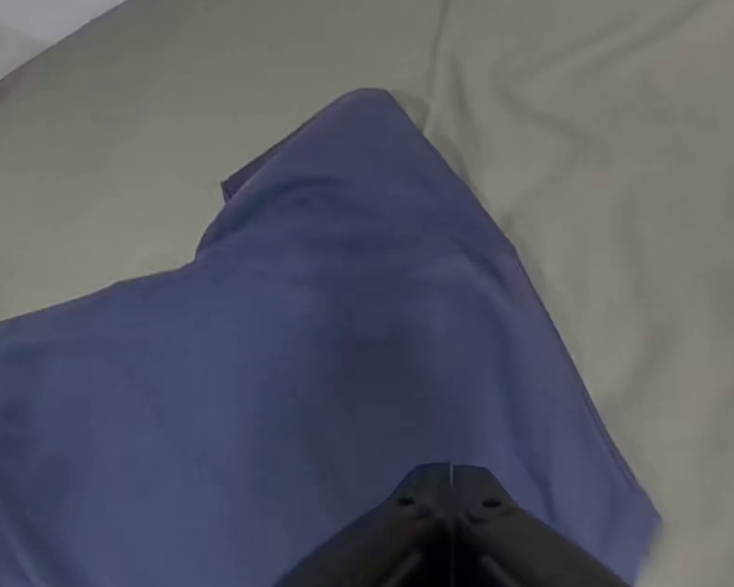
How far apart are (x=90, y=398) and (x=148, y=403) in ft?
0.181

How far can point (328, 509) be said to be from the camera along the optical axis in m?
0.236

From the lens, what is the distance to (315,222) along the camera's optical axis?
1.049 feet

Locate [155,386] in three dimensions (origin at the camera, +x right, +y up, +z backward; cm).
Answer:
(-13.1, -5.8, -30.8)

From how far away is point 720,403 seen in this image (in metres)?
0.198

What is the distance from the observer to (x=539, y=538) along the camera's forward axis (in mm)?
77

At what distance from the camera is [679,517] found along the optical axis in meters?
0.182

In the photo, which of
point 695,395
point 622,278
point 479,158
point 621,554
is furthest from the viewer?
point 479,158

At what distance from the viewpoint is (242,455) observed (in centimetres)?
26.6

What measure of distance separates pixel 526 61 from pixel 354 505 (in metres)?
0.331

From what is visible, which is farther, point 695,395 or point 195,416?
point 195,416

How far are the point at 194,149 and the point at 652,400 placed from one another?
0.408 metres

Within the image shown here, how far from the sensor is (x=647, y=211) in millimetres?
262

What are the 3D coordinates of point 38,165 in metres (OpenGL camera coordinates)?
(-0.424, 0.151, -0.580)

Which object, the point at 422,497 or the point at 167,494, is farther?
the point at 167,494

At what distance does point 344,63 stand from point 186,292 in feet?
0.822

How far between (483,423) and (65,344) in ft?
1.011

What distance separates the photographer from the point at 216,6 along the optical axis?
2.149 feet

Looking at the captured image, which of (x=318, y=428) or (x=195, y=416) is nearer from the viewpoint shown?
(x=318, y=428)

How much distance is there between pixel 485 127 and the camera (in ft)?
1.106

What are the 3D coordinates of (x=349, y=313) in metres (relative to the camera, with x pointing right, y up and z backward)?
(-0.010, -0.011, -0.284)

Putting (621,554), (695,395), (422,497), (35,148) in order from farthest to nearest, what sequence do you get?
1. (35,148)
2. (695,395)
3. (621,554)
4. (422,497)

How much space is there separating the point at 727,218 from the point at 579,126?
115mm
